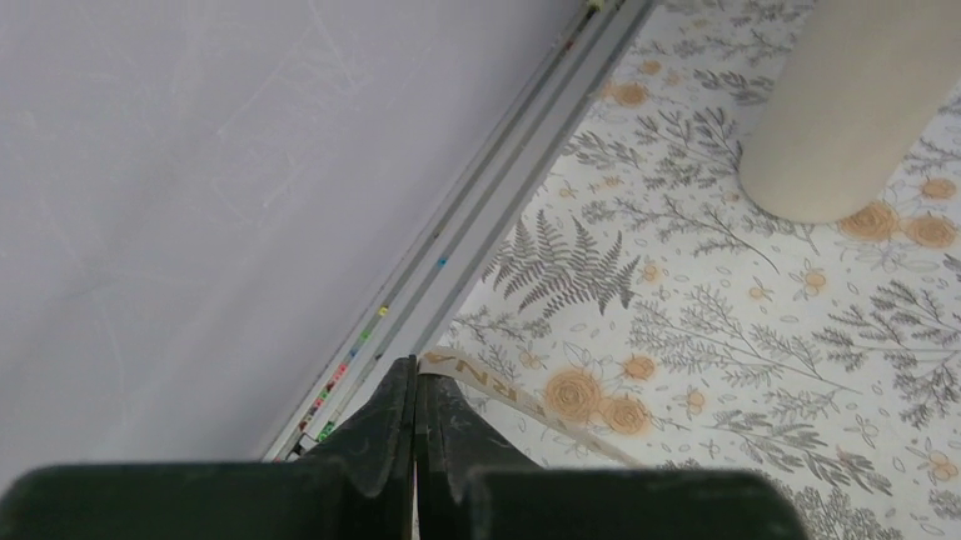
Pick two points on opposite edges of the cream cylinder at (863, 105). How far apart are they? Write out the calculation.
Physical size ~ 9.3 cm
Edges: (784, 66), (920, 134)
Size in pixels = sqrt((920 - 784)**2 + (134 - 66)**2) = 152 px
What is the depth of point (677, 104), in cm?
49.4
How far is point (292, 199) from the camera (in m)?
0.395
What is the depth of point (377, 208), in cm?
48.8
